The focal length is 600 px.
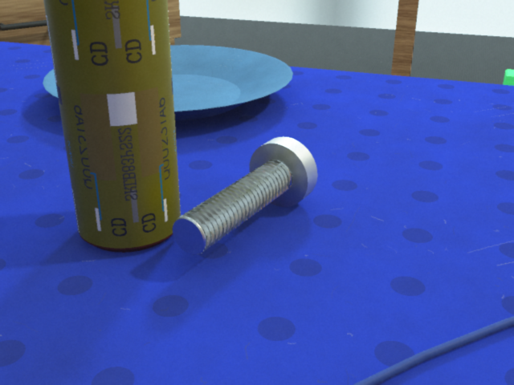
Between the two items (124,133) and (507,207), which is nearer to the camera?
(124,133)

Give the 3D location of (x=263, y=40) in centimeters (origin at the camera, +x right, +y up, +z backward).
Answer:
(5.0, 110.7, -439.6)

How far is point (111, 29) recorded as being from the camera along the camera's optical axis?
24.8 centimetres

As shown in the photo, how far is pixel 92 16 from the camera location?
245 mm

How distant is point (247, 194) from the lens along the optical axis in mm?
299

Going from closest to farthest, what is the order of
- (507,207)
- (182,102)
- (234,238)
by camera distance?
(234,238)
(507,207)
(182,102)

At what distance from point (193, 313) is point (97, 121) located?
93 millimetres

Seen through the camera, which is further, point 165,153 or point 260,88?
point 260,88

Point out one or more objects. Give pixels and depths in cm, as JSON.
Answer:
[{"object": "bolt", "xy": [250, 194], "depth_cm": 30.3}]

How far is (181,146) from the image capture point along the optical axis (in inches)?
16.74

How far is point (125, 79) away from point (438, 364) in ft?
0.563

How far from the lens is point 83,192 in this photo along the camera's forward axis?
0.938ft

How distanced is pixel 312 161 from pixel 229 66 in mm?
275

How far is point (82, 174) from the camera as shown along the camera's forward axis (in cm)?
28.1

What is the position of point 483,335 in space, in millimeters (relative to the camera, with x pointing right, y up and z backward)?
(90, -57, -240)

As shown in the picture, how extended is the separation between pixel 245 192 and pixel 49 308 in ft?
0.345

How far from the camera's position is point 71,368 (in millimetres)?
226

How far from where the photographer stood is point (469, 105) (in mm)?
508
